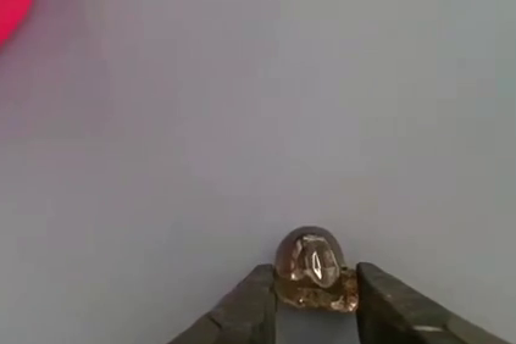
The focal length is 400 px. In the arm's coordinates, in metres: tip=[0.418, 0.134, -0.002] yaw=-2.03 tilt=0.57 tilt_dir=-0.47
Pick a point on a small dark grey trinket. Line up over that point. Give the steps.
Small dark grey trinket: pixel (310, 272)
Where the gripper would land: (318, 287)
Error right in the image ≈ -0.004 m
Error up in the image ≈ 0.003 m
Image right, in the arm's axes = (cos(yaw), sin(yaw)) = (cos(-2.03), sin(-2.03)) = (-0.443, -0.896)
Image up, in the arm's axes = (-sin(yaw), cos(yaw)) = (0.896, -0.443)
Move = error right · image right + error up · image up = -0.004 · (-0.443, -0.896) + 0.003 · (0.896, -0.443) = (0.004, 0.002) m
Goal = tip + move = (0.418, 0.134) + (0.004, 0.002) = (0.422, 0.136) m
Length of the move = √(0.004² + 0.002²) = 0.004 m
Already lined up (within 0.02 m)? 0.004 < 0.02, so yes
